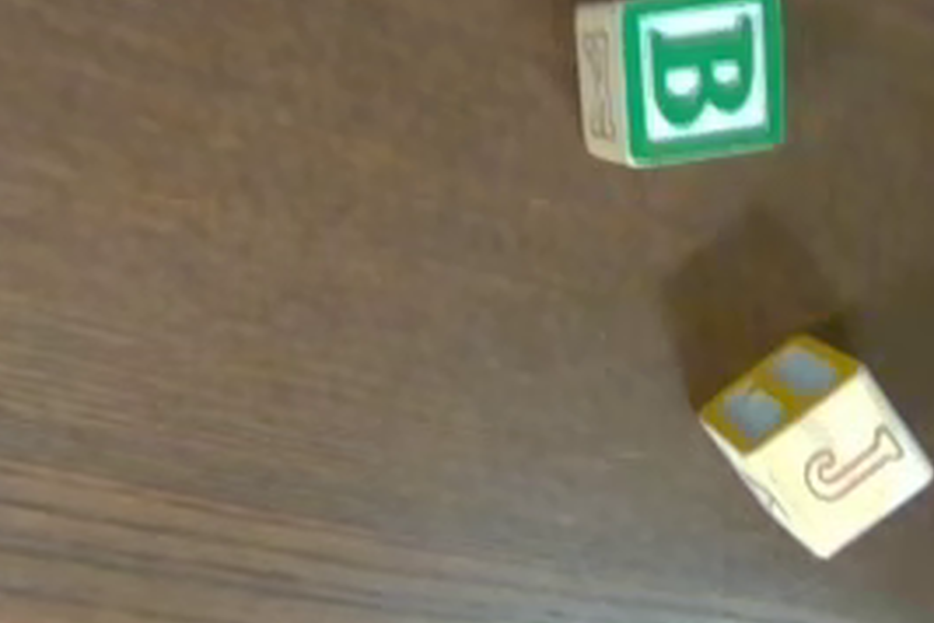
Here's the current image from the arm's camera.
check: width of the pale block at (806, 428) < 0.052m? yep
